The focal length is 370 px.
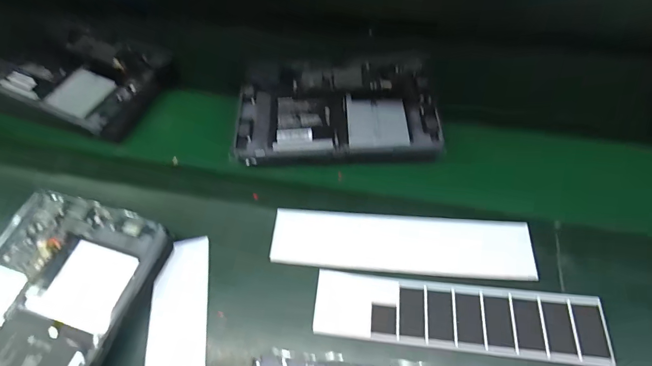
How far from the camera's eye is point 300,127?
0.462m

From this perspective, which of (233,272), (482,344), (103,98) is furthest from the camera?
(103,98)

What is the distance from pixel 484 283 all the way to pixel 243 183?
287mm

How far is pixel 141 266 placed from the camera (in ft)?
1.235

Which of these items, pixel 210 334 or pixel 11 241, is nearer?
pixel 210 334

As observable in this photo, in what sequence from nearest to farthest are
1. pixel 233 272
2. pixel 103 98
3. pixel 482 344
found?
1. pixel 482 344
2. pixel 233 272
3. pixel 103 98

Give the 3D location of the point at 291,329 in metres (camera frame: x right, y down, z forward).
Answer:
(-0.034, 0.142, 0.355)

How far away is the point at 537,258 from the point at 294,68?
1.256 ft

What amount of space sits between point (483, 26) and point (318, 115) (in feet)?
1.073

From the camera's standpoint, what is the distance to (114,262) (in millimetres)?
379

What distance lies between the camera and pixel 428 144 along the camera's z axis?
1.433ft

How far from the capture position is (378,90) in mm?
489

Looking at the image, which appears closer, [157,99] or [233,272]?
[233,272]

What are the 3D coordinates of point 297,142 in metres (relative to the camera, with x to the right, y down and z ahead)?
(-0.035, -0.050, 0.451)

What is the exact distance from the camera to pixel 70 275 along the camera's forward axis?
0.376 metres

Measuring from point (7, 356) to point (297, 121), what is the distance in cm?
37.3

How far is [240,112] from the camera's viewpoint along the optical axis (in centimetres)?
48.0

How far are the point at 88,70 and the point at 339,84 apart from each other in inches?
14.53

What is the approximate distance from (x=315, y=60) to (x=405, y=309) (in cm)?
35.8

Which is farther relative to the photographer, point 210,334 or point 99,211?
point 99,211

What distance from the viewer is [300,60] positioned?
0.533 m

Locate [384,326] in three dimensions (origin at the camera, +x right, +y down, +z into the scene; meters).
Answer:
(0.056, 0.139, 0.354)

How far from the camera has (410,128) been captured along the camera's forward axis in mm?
453
